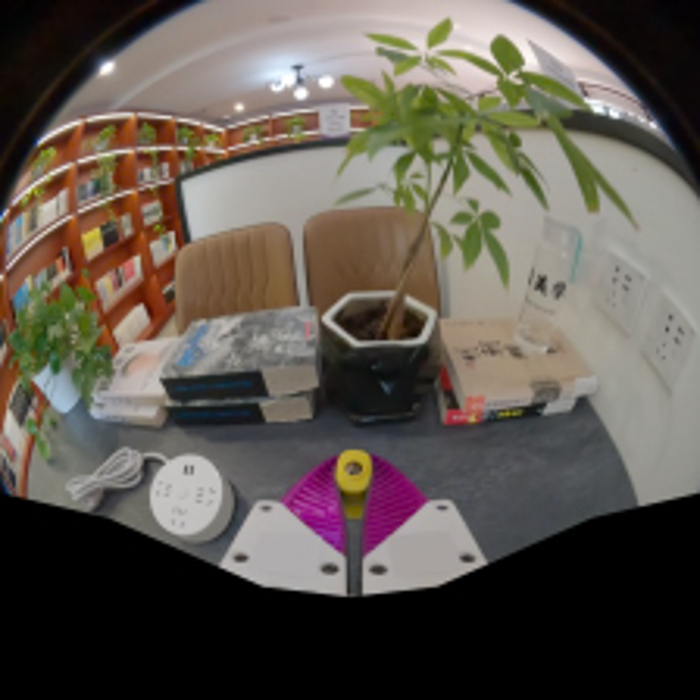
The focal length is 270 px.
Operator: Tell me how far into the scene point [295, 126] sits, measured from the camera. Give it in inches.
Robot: 125.1 in
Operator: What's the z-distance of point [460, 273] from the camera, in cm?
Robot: 81.2 cm
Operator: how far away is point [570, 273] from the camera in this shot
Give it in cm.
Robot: 23.7 cm
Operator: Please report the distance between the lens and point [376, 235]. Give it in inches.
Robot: 31.6 in
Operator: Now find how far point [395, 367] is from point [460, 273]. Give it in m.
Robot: 0.685 m
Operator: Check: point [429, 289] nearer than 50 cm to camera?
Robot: No
